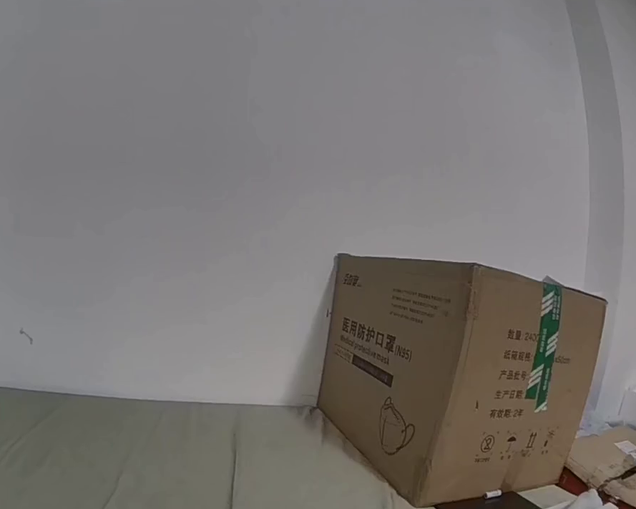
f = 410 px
Straight-line distance, point (x=88, y=223) to point (x=384, y=378)? [millimetres] Digits only. 886
So how far away from us is point (x=318, y=165) in this picture? [millimetres] Digits only. 1261
Could you work out the distance between point (x=384, y=248) and point (x=318, y=165)? [millimetres] Digits only. 339
What is the depth value of point (x=235, y=280)? [millimetres] Digits only. 1168
